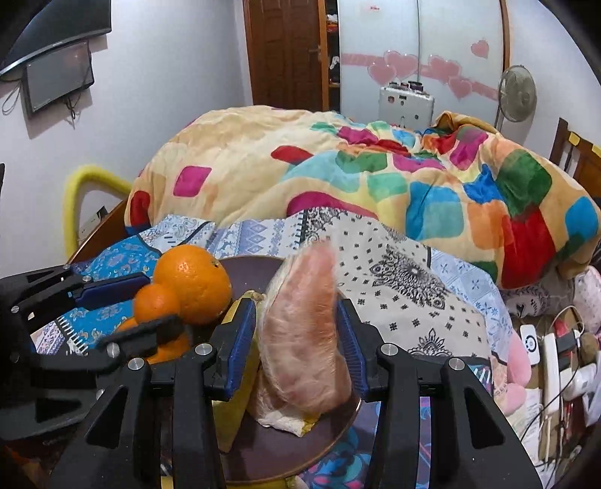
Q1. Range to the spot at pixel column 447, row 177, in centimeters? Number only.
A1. 41.3

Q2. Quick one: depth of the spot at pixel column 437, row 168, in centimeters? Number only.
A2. 42.8

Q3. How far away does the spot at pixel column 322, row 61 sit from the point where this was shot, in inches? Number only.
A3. 52.3

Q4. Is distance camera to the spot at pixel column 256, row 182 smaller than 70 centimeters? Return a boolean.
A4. true

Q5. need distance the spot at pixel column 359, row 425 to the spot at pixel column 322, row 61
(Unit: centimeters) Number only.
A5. 197.0

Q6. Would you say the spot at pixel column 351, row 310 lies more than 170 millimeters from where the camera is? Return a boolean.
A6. false

